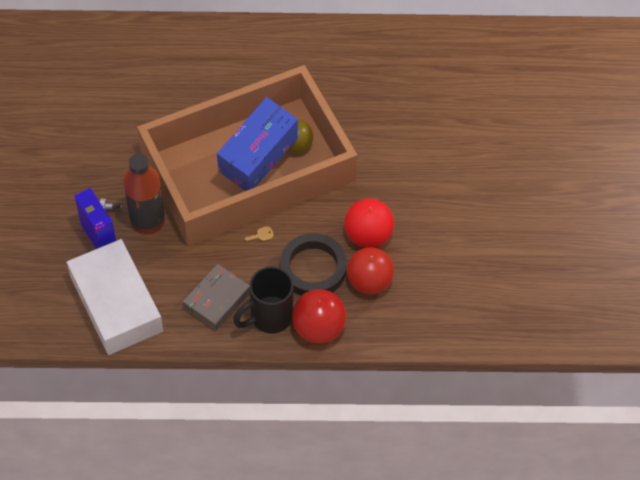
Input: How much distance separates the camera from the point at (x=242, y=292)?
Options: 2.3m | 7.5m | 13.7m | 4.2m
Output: 2.3m
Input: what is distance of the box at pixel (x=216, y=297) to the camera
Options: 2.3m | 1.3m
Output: 2.3m
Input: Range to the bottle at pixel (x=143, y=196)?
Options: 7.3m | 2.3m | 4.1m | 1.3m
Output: 2.3m
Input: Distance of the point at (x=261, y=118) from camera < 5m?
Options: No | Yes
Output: Yes
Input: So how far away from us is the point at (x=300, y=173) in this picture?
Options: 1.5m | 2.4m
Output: 2.4m
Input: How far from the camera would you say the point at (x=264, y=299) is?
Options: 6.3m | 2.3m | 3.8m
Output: 2.3m
